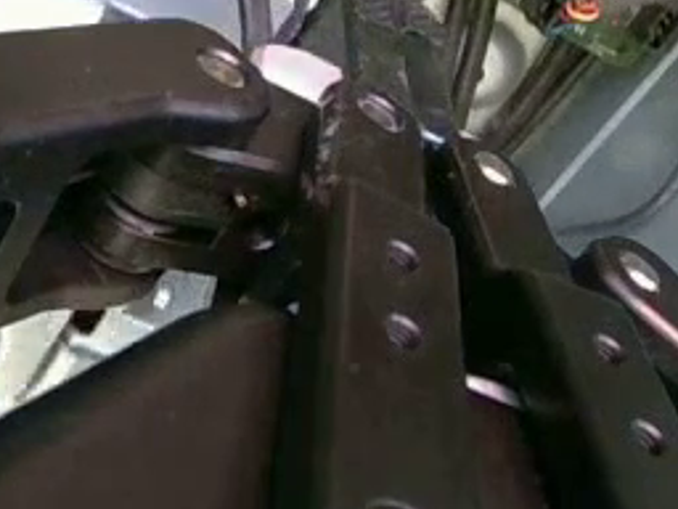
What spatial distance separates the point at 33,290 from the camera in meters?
0.10

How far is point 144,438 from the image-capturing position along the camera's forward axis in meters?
0.07

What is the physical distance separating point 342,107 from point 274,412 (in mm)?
48

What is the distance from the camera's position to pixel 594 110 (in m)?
0.26

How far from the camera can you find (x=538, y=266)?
11.5 cm

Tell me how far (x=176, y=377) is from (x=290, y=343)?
0.038 ft

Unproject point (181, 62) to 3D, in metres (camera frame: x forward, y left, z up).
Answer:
(0.108, 0.016, 0.020)

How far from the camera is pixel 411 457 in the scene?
0.07 meters

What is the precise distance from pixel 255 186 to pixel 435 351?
0.04 meters

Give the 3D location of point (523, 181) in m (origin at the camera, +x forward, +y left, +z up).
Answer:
(0.132, -0.023, 0.009)

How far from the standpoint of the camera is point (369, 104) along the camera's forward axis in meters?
0.12

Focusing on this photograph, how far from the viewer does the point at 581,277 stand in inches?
4.79

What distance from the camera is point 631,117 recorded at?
0.25 m

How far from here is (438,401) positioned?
0.261 feet

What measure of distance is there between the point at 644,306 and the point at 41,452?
72 millimetres

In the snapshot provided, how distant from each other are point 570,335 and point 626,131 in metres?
0.17

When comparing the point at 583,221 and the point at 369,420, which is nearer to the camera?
the point at 369,420

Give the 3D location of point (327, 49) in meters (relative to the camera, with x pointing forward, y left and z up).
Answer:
(0.147, 0.002, 0.029)
